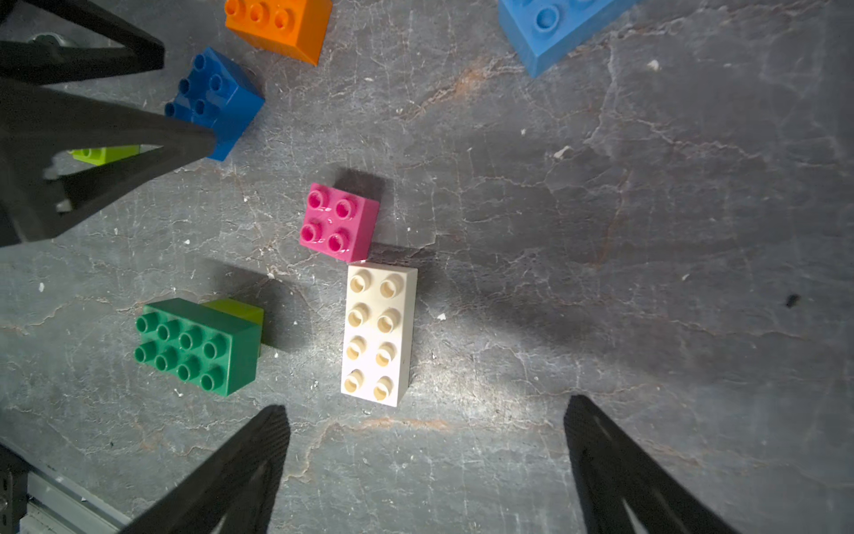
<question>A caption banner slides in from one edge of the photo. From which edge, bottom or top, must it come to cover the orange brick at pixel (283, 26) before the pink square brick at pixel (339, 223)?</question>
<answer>Top</answer>
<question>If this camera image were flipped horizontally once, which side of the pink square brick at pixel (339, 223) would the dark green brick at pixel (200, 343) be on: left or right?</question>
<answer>Right</answer>
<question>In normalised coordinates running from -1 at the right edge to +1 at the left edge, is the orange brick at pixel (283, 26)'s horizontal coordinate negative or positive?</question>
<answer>Positive</answer>
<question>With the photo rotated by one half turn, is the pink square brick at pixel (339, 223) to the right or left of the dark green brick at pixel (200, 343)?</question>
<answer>Left</answer>
